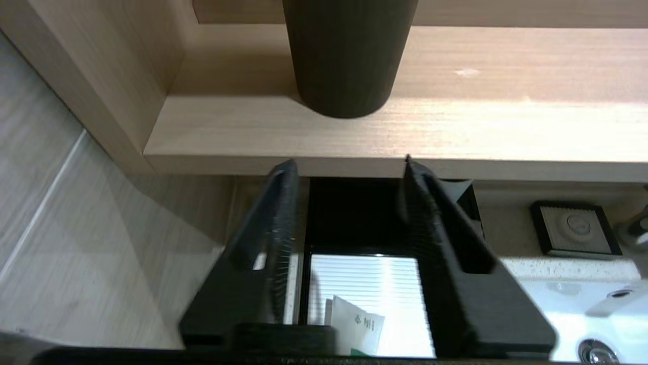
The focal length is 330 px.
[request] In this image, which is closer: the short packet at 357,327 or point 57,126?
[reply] The nearer one is point 57,126.
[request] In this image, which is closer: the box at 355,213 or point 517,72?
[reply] The nearer one is point 517,72.
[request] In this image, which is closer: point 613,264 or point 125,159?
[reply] The nearer one is point 125,159.
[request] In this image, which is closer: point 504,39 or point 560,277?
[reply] The nearer one is point 504,39.
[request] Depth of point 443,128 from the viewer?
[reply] The depth is 7.4 inches.
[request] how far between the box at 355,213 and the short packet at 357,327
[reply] About 5.7 inches, straight-line.
